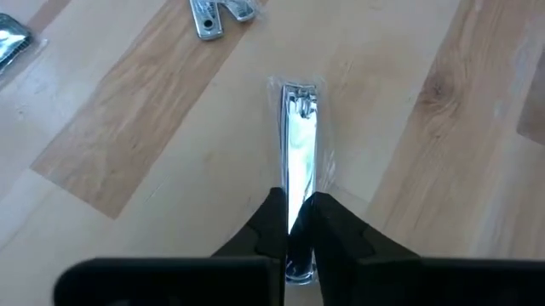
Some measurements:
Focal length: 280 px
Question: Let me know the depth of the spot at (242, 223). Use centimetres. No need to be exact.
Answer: 10 cm

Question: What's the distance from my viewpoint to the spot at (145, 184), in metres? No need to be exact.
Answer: 0.11 m

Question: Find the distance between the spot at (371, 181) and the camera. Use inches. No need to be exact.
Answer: 4 in

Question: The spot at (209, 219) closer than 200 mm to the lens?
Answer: yes

